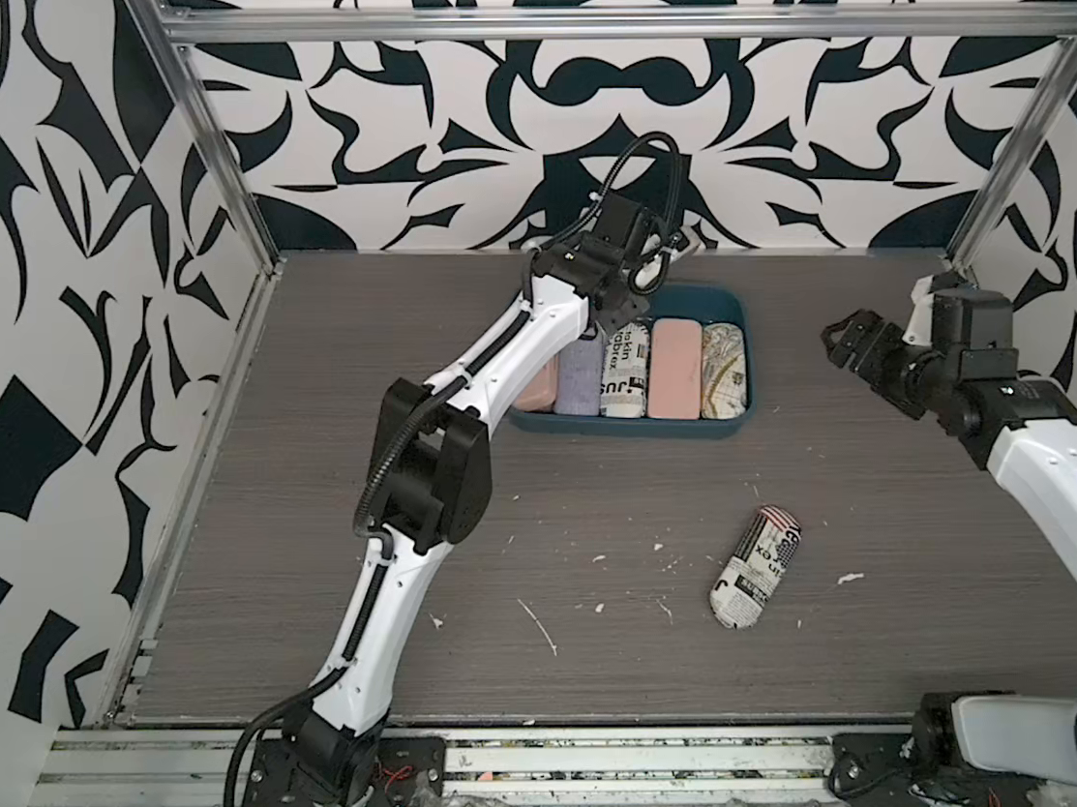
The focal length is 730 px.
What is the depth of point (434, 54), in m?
1.00
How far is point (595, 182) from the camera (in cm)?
116.7
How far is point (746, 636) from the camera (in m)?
0.86
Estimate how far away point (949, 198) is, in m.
1.20
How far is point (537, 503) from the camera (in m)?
0.95
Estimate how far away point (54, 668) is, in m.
0.78
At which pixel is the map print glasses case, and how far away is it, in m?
(724, 351), 1.015 m
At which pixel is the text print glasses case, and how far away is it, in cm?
(623, 381), 98.4 cm
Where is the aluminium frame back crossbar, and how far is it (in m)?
(174, 21), 0.931 m
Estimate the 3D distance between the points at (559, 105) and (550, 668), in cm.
74.6
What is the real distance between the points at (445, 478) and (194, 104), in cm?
74.2
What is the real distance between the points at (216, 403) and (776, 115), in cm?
94.1
